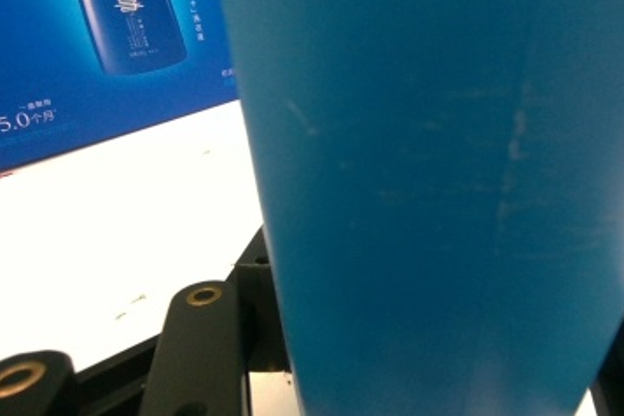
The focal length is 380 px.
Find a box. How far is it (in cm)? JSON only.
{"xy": [114, 62], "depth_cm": 29.1}
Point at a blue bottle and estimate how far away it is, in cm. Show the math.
Location: (133, 25)
Opposite edges: (93, 40), (176, 18)
Apparent size = sqrt((176 - 93)**2 + (40 - 18)**2) = 86 px
Actual size ~ 6.4 cm
Distance from the camera = focal length * actual size / apparent size = 380 * 6.4 / 86 = 28.3 cm
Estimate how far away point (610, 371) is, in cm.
6.8
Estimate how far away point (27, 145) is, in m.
0.270
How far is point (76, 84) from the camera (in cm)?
27.8
